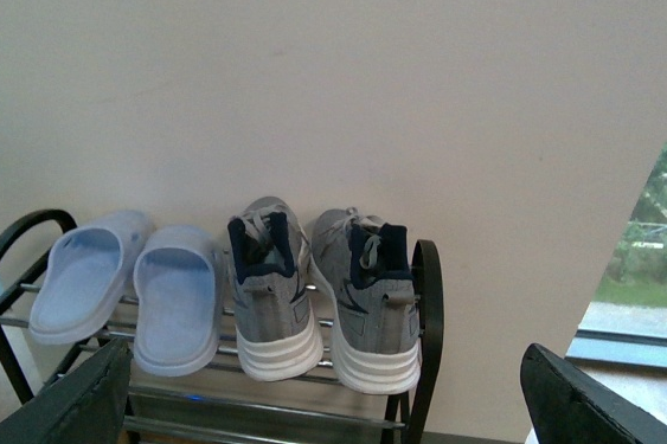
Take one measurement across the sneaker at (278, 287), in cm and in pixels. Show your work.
Real size ≈ 6.6 cm
Endpoints: (233, 293), (305, 284)
Apparent size = √((305 - 233)² + (293 - 284)²) = 73 px
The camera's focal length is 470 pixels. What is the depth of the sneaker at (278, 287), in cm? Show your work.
Distance from the camera = focal length × real size / apparent size = 470 × 6.6 / 73 = 42.5 cm
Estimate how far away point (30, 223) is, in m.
0.530
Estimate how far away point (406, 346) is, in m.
0.384
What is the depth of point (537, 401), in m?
0.092
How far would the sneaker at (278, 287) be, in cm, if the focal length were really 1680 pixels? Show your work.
Distance from the camera = focal length × real size / apparent size = 1680 × 6.6 / 73 = 151.9 cm
